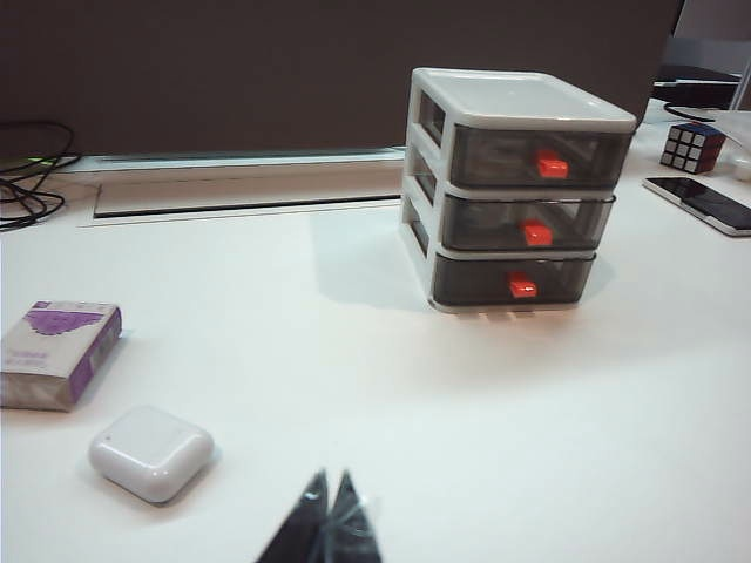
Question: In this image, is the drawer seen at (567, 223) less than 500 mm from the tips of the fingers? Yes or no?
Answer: Yes

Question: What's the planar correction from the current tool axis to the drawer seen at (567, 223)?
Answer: Right: 141 mm; down: 74 mm

